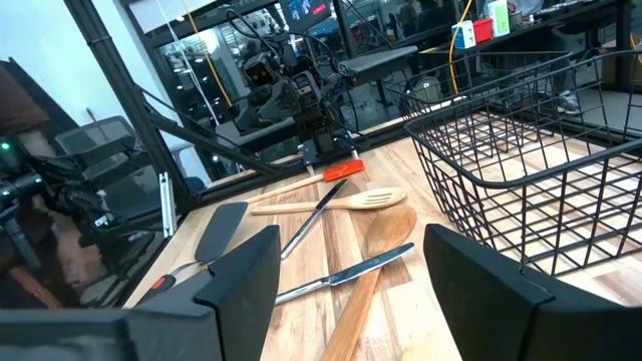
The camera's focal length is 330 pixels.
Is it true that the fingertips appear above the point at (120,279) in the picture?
Yes.
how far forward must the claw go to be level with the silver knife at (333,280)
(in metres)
Roughly 0.199 m.
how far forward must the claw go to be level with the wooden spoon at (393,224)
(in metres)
Roughly 0.277 m.
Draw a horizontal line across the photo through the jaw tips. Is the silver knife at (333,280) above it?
No.
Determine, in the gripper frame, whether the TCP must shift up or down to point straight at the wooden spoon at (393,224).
It's down in the gripper's frame.
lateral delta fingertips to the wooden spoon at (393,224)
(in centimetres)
Just about 7.5 cm to the right.
